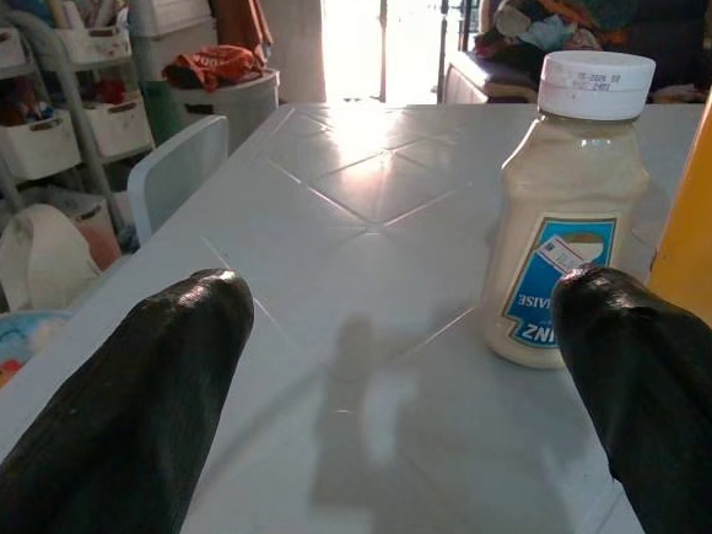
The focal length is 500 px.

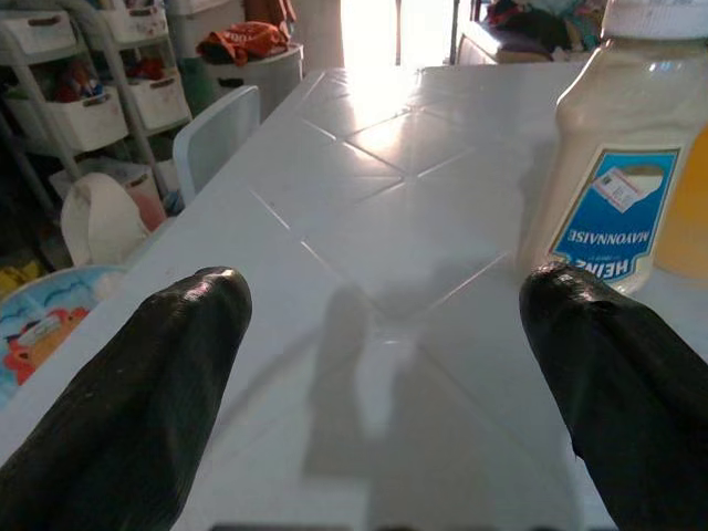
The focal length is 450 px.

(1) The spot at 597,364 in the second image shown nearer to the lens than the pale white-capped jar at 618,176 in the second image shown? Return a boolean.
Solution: true
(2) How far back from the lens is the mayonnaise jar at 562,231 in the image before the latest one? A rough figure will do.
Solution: 20 cm
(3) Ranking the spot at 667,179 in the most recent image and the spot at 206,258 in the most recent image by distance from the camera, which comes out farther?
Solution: the spot at 206,258 in the most recent image
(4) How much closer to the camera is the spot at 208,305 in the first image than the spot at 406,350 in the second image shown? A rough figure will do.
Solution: 13 cm
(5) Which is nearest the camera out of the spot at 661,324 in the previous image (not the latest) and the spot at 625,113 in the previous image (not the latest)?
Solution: the spot at 661,324 in the previous image (not the latest)
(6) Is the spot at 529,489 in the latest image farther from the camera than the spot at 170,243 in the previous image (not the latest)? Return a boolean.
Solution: false
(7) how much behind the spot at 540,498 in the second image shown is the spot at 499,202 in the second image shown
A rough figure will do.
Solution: 17 cm
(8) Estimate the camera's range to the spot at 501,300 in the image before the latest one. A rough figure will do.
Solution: 23 cm
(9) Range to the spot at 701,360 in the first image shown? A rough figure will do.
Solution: 6 cm
